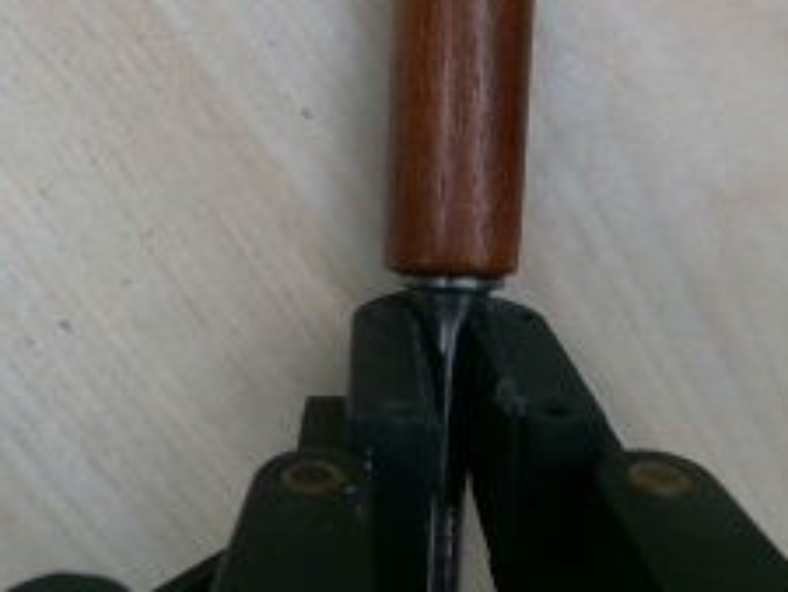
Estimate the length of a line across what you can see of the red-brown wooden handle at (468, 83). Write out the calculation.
Actual size ≈ 1.4 cm
Opposite edges: (394, 80), (527, 86)
Apparent size = √((527 - 394)² + (86 - 80)²) = 133 px
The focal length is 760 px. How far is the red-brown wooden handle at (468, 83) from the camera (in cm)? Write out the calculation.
Distance = focal length · actual size / apparent size = 760 · 1.4 / 133 = 8.0 cm
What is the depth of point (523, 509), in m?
0.075
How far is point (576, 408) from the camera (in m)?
0.074
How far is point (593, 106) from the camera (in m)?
0.113
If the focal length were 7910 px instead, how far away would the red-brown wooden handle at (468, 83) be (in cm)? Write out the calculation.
Distance = focal length · actual size / apparent size = 7910 · 1.4 / 133 = 83.3 cm
